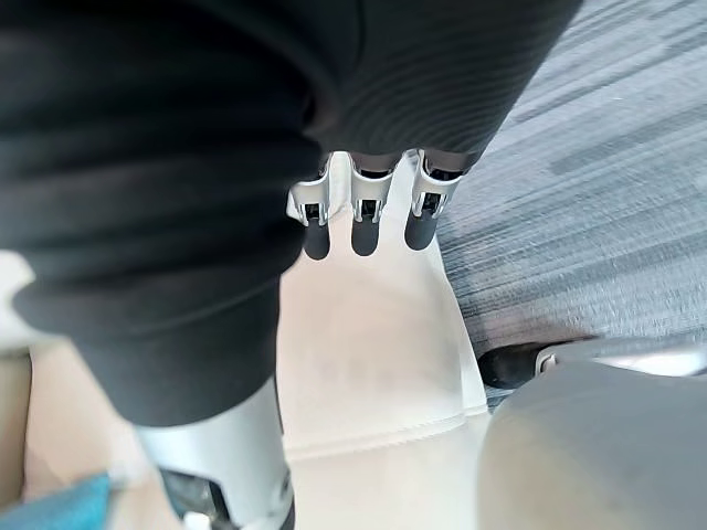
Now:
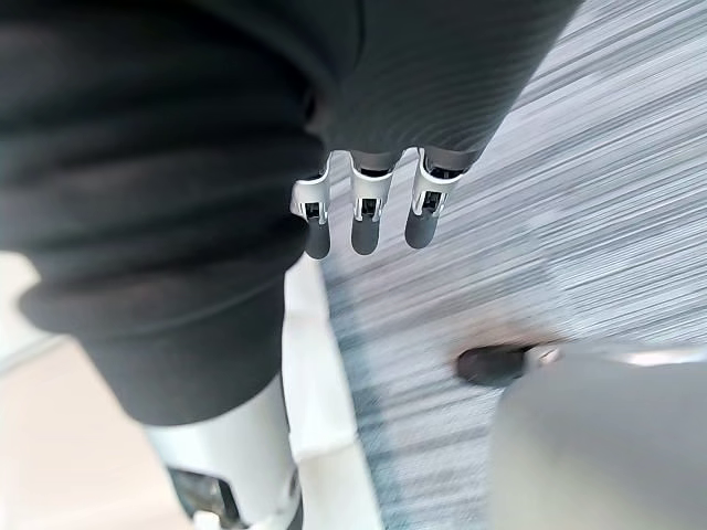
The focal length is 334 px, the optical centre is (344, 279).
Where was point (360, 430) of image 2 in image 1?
[488, 400]
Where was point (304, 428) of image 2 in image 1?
[465, 386]
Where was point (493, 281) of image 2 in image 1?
[670, 235]
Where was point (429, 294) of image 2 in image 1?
[581, 251]
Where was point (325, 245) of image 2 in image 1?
on the gripper
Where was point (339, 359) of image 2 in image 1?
[463, 322]
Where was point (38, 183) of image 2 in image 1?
on the gripper
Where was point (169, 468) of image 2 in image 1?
on the gripper
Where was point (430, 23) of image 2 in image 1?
on the gripper
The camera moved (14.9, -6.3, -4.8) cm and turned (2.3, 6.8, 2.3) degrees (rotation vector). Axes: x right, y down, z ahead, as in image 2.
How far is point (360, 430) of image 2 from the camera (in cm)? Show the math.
In image 1: (488, 400)
Lens distortion: small
Corrected for the turn = (488, 400) rotated by (-2.3, -6.8, -2.3) degrees = (450, 405)
Disparity in x = 450 − 360 = 90 px
Pixels from centre = 450 − 344 = 106 px
Depth = (focal length × move right − pixels from centre × move ahead) ÷ disparity = (334 × 14.9 − 106 × (-4.8)) ÷ 90 = (4976.6 − (-508.8)) ÷ 90 = 5485.4 ÷ 90 = 60.9 cm
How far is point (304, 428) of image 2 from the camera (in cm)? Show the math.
In image 1: (465, 386)
Lens distortion: small
Corrected for the turn = (465, 386) rotated by (-2.3, -6.8, -2.3) degrees = (427, 393)
Disparity in x = 427 − 304 = 123 px
Pixels from centre = 427 − 344 = 83 px
Depth = (focal length × move right − pixels from centre × move ahead) ÷ disparity = (334 × 14.9 − 83 × (-4.8)) ÷ 123 = (4976.6 − (-398.4)) ÷ 123 = 5375 ÷ 123 = 43.7 cm
